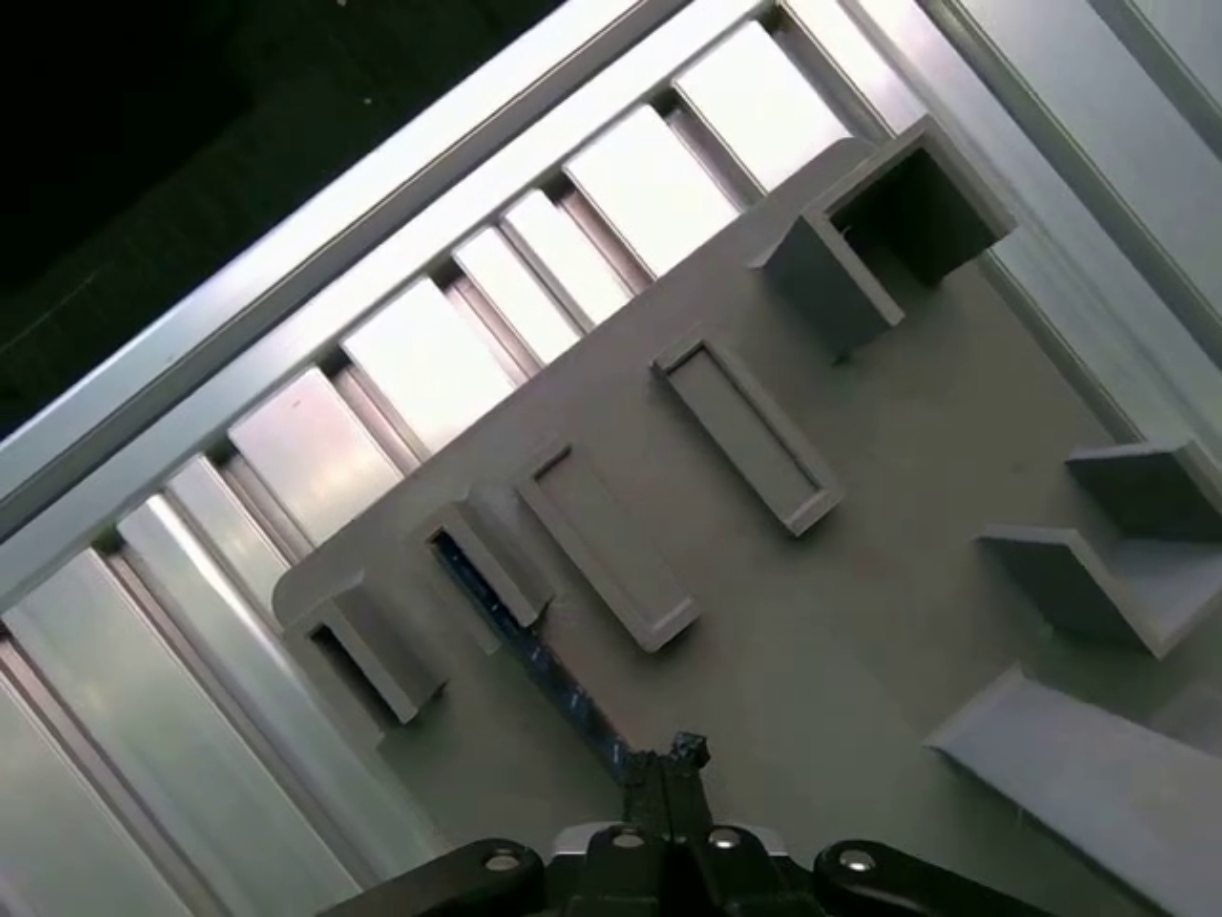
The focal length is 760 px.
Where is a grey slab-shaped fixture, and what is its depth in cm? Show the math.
Location: (711, 381)
Endpoints: (679, 344), (822, 516)
Size in pixels = √((822 - 679)² + (516 - 344)²) = 224 px
Physical size ≈ 5.7 cm
Distance from the camera = focal length · physical size / size in pixels = 760 · 5.7 / 224 = 19.3 cm
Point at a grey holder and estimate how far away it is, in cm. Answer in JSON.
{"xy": [1138, 591], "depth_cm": 18.2}
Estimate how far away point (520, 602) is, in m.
0.179
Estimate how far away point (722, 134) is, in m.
0.214
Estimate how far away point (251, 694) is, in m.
0.206
